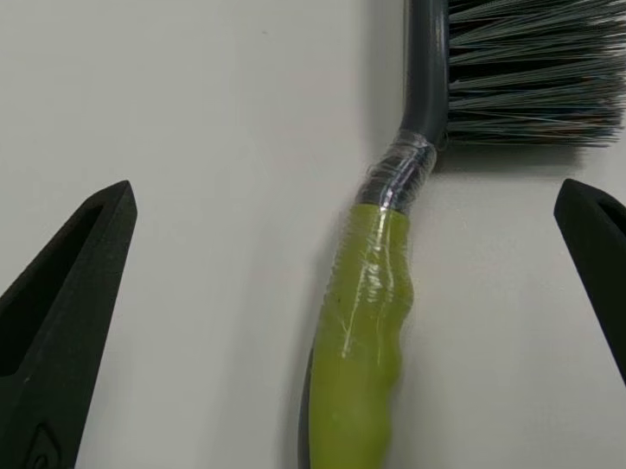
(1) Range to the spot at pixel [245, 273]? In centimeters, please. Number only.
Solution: 22.5
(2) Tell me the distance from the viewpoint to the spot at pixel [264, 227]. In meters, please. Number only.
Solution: 0.230
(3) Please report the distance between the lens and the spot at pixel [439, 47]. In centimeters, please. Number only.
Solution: 20.8
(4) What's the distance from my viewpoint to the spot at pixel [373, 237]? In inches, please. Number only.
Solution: 7.3
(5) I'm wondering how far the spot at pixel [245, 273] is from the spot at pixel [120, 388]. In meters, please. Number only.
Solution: 0.066
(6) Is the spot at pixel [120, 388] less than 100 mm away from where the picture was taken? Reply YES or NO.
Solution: NO
